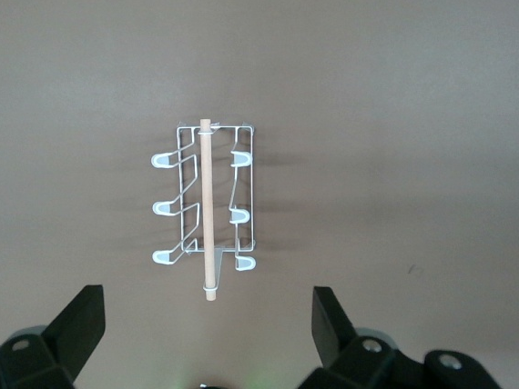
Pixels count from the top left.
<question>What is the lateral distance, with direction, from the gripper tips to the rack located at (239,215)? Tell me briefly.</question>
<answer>Just about 2.3 cm to the right.</answer>
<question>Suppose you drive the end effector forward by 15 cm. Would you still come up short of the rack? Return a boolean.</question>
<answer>true</answer>
